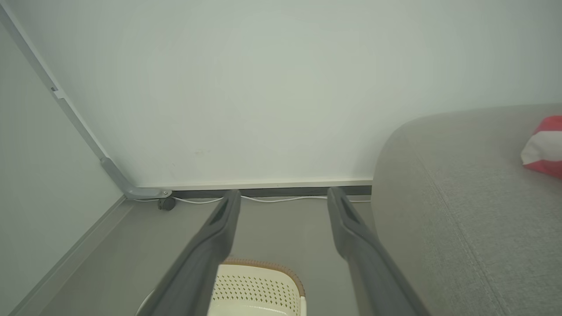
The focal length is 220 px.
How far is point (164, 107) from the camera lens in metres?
0.666

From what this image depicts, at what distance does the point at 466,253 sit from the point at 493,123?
0.815ft

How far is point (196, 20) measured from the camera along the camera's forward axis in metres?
0.506

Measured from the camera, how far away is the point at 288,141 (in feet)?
2.217

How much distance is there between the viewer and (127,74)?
61.6 cm

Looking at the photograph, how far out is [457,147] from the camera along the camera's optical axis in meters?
0.309

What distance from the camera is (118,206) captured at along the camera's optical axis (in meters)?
0.864

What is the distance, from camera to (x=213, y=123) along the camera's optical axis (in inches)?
26.73

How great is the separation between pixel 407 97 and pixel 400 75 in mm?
60

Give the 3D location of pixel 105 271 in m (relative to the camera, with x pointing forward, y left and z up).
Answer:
(0.682, 0.564, -0.313)

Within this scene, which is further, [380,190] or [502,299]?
[380,190]

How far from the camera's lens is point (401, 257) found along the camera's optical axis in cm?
32.5

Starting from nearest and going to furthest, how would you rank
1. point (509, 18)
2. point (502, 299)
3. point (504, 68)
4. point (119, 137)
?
point (502, 299) → point (509, 18) → point (504, 68) → point (119, 137)

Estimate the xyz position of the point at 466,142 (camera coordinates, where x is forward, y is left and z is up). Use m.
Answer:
(0.309, -0.273, 0.047)

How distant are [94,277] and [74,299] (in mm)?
75

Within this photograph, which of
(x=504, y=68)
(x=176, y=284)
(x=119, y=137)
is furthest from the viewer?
(x=119, y=137)

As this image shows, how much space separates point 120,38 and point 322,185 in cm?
72.1

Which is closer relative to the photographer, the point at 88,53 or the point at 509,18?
the point at 509,18

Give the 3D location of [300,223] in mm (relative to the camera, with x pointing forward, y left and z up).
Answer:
(701, -64, -155)

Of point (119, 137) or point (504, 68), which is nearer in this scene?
point (504, 68)

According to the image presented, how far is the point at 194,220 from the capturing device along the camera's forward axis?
2.626ft

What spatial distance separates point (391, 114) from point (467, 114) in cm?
20.5

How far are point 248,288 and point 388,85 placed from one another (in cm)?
58.8
